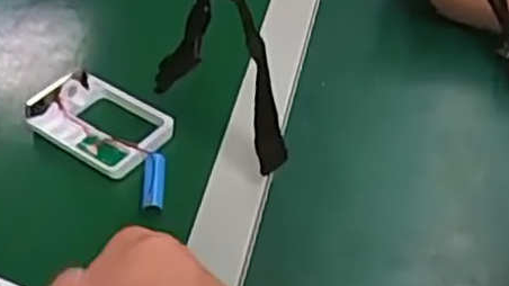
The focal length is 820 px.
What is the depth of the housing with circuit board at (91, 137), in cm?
62.0
